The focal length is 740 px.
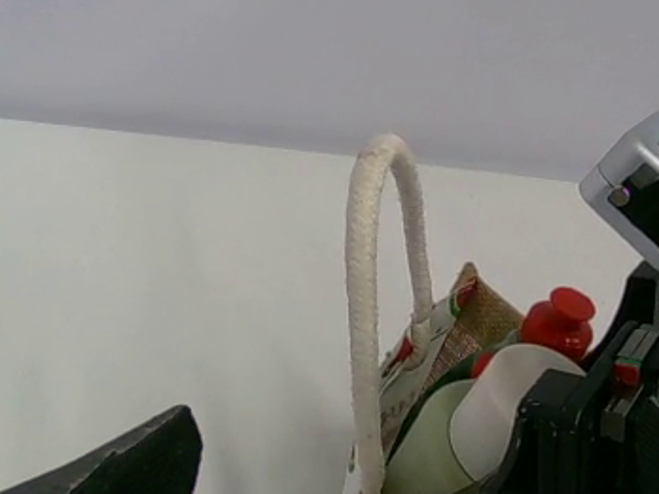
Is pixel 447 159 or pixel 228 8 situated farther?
pixel 447 159

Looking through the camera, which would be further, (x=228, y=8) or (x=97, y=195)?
(x=228, y=8)

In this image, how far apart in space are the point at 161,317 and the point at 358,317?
30.8cm

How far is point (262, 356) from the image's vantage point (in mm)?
510

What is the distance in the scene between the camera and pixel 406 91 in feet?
2.475

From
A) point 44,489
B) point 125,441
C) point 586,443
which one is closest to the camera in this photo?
point 44,489

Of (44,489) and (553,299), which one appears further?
(553,299)

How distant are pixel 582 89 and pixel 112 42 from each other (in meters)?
0.471

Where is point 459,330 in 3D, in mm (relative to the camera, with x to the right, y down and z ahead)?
(69, 44, 385)

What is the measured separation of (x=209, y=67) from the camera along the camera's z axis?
696 millimetres

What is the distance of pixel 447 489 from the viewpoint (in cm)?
25.6

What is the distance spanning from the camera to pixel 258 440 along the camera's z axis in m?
0.452

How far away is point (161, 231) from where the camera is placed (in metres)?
0.596

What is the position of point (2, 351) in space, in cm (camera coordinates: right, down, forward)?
(-19.5, 6.4, 46.7)

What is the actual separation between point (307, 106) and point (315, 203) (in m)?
0.115

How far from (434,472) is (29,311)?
1.087ft

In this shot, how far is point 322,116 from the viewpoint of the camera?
75.1cm

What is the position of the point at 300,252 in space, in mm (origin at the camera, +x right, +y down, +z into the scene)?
(-23, 6, 614)

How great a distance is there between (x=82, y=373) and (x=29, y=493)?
14.99 inches

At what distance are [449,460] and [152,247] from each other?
1.217 feet

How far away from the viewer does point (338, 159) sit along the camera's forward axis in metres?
0.750

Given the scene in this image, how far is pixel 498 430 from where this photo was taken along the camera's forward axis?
253mm

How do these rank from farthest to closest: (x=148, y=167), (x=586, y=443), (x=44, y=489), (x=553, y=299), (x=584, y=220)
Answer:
(x=584, y=220) > (x=148, y=167) > (x=553, y=299) > (x=586, y=443) > (x=44, y=489)
